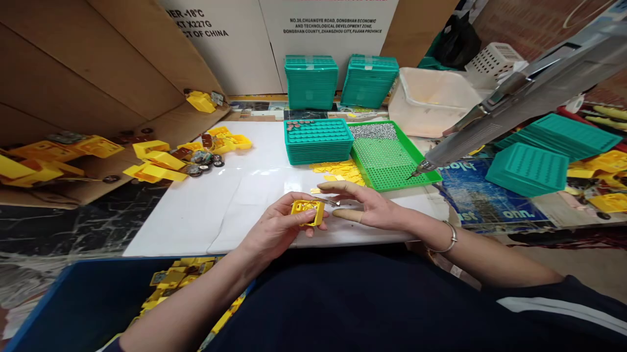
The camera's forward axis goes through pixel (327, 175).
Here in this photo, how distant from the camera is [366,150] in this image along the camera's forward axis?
1.237 ft

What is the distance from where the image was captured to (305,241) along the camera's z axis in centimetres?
26.0

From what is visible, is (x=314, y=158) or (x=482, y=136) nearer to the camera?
(x=482, y=136)

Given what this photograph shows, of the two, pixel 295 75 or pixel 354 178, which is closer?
pixel 354 178

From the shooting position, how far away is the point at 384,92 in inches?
17.47

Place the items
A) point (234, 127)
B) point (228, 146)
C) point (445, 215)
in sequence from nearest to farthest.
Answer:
point (445, 215) → point (228, 146) → point (234, 127)

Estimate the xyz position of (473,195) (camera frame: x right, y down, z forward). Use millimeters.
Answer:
(313, 57, 331)

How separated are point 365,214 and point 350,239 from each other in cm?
9.2

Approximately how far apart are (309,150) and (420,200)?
0.27m

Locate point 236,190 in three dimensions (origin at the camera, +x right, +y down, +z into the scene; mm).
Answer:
(-183, 39, 308)

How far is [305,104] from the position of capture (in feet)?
1.49

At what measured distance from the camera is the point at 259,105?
1.566ft

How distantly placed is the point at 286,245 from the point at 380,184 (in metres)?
0.22

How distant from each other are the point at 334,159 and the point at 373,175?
0.10 meters

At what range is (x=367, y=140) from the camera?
39.4cm

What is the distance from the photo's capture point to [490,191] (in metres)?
0.34

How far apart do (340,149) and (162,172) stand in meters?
0.34

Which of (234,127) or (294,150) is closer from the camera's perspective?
(294,150)

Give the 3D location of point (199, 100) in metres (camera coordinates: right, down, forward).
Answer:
(-0.323, -0.252, 0.389)

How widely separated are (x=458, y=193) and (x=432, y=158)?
20.1 cm

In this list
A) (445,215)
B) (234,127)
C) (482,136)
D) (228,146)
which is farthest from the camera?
(234,127)

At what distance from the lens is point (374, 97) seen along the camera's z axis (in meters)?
0.46

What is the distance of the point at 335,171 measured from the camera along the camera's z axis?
1.112 ft
